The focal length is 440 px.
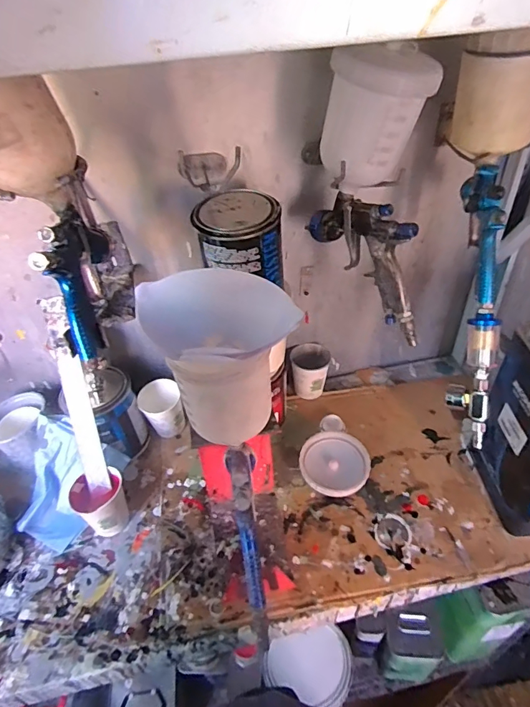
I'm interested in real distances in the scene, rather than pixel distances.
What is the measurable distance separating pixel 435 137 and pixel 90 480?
2.261ft

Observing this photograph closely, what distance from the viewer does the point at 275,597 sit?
22.92 inches

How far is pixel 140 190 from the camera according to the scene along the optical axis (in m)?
0.581

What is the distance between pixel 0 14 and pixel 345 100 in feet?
1.248

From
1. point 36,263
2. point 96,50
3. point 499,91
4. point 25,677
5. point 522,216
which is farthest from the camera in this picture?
point 522,216

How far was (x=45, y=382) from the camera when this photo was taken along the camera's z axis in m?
0.760

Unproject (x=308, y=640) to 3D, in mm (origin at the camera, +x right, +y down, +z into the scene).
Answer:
(81, 534, 823)

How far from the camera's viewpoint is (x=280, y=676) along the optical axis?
0.797 meters

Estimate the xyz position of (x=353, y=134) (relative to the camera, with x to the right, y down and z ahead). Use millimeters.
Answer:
(90, -223, 451)

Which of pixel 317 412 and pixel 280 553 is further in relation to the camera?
pixel 317 412

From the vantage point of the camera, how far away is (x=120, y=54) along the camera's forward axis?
0.495 feet

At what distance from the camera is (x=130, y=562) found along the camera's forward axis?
62.5 cm

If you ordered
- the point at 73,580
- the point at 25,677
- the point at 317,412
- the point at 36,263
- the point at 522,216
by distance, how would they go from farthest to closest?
1. the point at 317,412
2. the point at 522,216
3. the point at 73,580
4. the point at 25,677
5. the point at 36,263

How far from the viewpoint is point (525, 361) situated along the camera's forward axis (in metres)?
0.561

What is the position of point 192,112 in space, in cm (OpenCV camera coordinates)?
(-8.6, -28.8, 52.9)

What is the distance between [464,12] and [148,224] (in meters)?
0.509

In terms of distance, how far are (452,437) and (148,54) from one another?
73.8 centimetres

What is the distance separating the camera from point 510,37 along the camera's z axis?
1.338 feet

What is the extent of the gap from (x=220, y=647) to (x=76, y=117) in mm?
659

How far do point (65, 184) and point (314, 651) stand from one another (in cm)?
85.6

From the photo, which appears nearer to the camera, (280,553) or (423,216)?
(280,553)

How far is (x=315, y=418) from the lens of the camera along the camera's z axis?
799mm

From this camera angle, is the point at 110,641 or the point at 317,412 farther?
the point at 317,412
